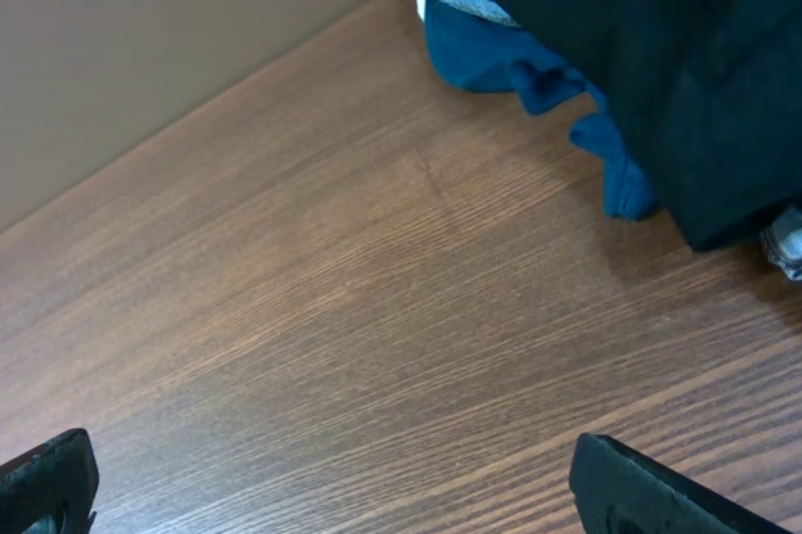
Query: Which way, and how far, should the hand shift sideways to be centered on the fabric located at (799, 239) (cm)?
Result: 16.5 centimetres right.
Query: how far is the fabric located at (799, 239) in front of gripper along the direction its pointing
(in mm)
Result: I'd say 98 millimetres.
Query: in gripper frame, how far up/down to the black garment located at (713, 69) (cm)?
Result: You'd move 6.4 centimetres up.
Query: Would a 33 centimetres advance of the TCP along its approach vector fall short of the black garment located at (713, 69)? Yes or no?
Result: no
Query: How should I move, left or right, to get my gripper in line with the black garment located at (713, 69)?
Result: Going by the photo, right.
